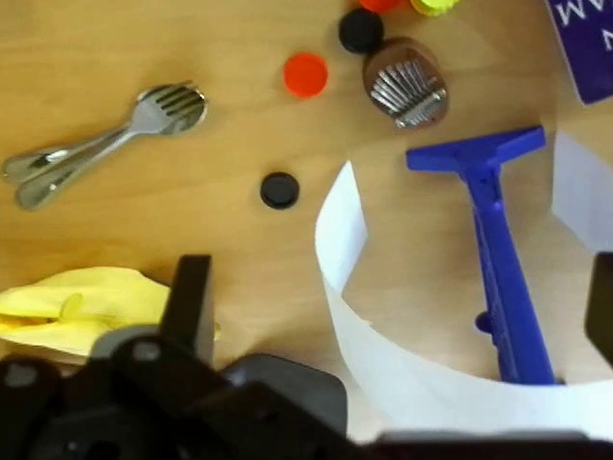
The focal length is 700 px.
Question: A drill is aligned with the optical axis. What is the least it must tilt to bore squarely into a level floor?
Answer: about 34°

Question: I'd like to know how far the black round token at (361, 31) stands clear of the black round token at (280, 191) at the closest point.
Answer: about 0.115 meters

